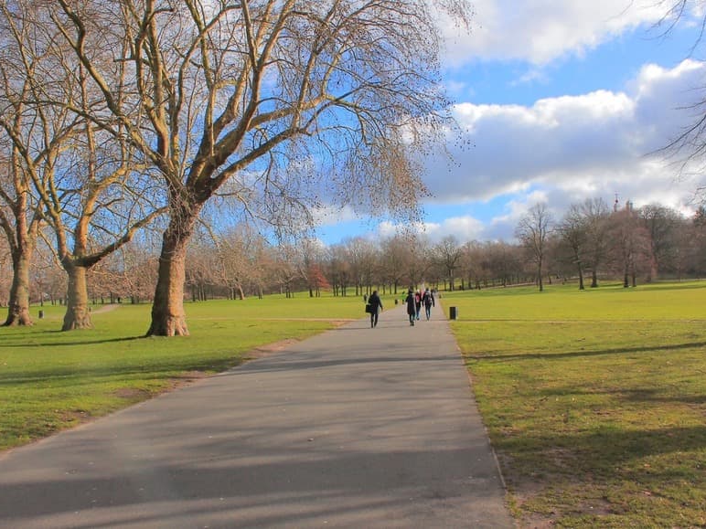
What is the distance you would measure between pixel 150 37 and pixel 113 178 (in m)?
5.53

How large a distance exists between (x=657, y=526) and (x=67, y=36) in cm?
1815

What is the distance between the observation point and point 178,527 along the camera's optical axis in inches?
153

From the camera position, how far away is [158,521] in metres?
3.99

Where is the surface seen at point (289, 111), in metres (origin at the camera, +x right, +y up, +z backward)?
(-1.65, 3.98, -14.88)

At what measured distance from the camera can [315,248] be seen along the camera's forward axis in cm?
1586

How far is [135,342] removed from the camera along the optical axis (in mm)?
18872

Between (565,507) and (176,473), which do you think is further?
(176,473)

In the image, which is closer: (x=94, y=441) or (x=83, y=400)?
(x=94, y=441)

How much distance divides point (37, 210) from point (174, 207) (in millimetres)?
10111

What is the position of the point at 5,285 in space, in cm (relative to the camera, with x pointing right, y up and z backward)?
(-2878, -174, -4758)

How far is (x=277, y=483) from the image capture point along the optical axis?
4709 mm

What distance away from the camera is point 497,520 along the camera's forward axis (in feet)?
12.9

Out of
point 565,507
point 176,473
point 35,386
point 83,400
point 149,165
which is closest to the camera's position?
point 565,507

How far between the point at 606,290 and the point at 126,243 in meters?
73.4

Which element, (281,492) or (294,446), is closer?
(281,492)

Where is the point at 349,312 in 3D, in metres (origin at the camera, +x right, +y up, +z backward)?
(-0.24, -3.66, -43.91)

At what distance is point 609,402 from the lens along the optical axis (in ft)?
25.4

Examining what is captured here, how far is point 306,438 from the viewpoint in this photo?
6.15m

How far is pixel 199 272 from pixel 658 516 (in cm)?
2095

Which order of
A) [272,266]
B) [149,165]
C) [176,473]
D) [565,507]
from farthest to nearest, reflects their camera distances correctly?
[272,266] → [149,165] → [176,473] → [565,507]

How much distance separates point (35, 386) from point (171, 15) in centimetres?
1125

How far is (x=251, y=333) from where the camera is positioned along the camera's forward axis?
22.7 m
